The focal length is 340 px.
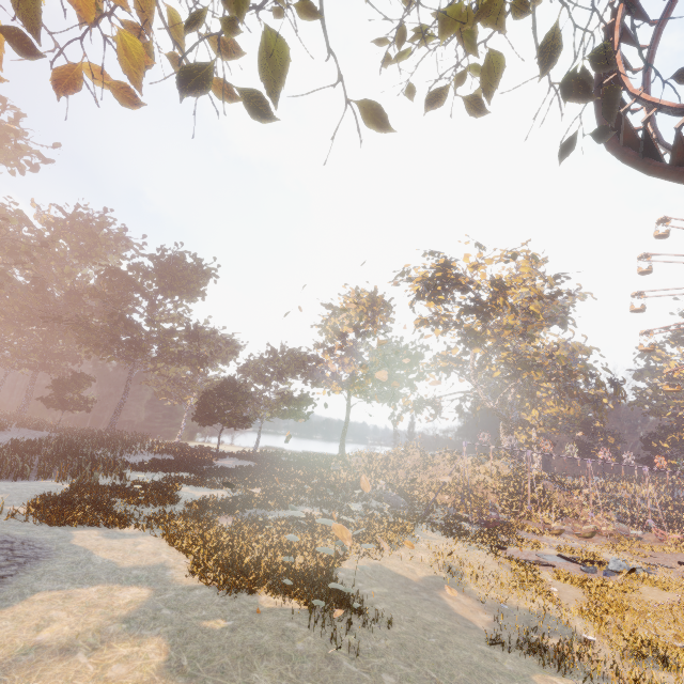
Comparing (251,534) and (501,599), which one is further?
(251,534)

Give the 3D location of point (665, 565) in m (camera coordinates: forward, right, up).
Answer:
(21.92, 20.72, -14.35)

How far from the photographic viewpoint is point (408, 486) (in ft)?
116

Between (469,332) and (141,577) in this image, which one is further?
(469,332)

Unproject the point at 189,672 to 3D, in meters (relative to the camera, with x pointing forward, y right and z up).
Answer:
(6.18, -2.75, -5.97)

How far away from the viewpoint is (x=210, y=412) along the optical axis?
1495 inches

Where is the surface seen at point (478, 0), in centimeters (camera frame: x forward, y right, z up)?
(461, 183, 460)

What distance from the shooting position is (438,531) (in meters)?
18.8

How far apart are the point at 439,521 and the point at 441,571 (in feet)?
46.0

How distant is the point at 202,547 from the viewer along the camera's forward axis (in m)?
11.7

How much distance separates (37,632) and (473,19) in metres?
12.9

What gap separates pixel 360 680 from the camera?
6609 mm

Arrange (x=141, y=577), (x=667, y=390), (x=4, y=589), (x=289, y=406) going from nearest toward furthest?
(x=4, y=589) < (x=141, y=577) < (x=667, y=390) < (x=289, y=406)

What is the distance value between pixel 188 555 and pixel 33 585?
12.4 feet

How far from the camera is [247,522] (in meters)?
15.3

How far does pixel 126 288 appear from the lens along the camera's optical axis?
44.5 meters

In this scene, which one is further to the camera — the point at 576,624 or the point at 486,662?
the point at 576,624

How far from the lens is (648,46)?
1163 cm

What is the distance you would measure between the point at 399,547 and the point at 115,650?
11284mm

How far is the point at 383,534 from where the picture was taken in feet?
51.7

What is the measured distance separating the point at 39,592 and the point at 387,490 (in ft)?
86.3

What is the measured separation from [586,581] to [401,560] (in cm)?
916

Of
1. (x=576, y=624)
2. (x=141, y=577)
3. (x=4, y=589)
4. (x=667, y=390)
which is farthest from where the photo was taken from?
(x=667, y=390)
